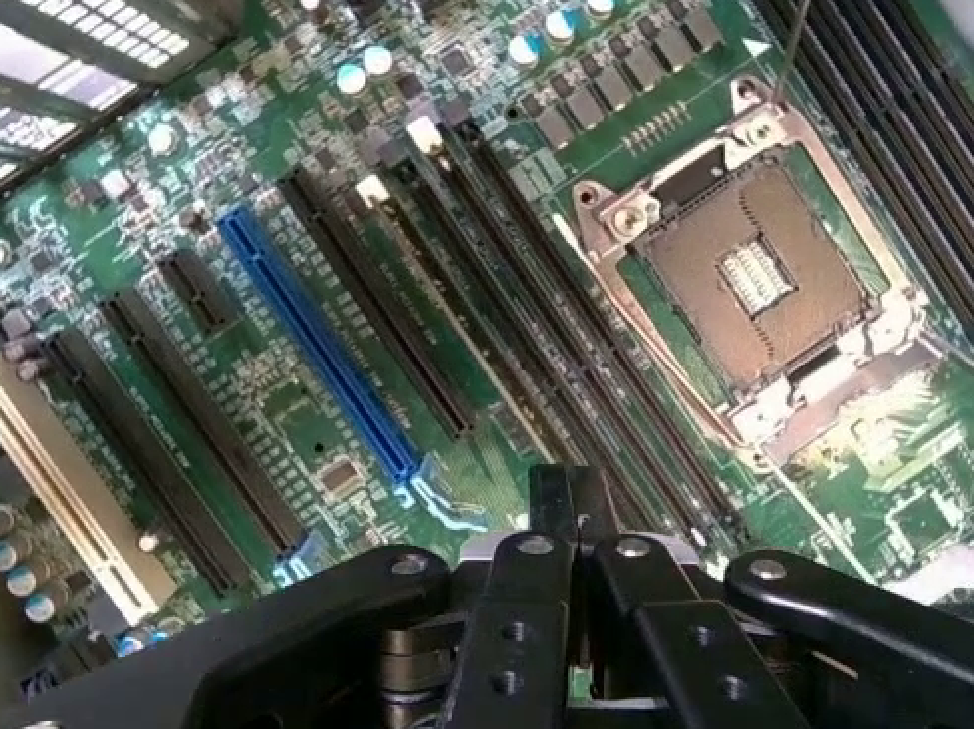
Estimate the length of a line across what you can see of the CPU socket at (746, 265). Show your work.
True span ≈ 8.3 cm
Edge pixels: (675, 160), (832, 393)
Span in the image = sqrt((832 - 675)^2 + (393 - 160)^2) = 281 px
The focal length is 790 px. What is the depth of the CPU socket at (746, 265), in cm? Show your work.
Distance from the camera = focal length * true span / span in the image = 790 * 8.3 / 281 = 23.3 cm
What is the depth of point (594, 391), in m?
0.228
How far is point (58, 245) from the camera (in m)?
0.228
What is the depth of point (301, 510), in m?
0.232
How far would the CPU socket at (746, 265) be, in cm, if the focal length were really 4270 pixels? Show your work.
Distance from the camera = focal length * true span / span in the image = 4270 * 8.3 / 281 = 126.1 cm
